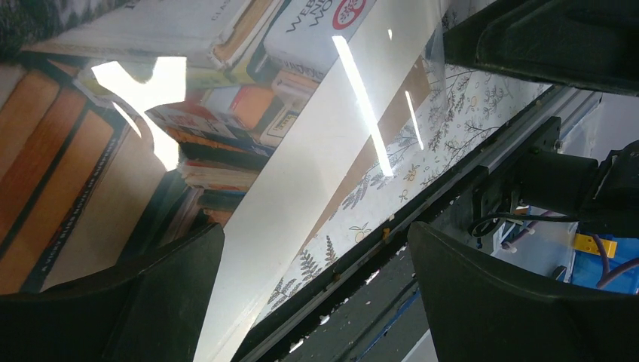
1. Figure out whether the cat lies left or right of the hand.
left
2. Depth estimate for the cat, please. In millimetres, please. Roughly is fine.
approx. 98 millimeters
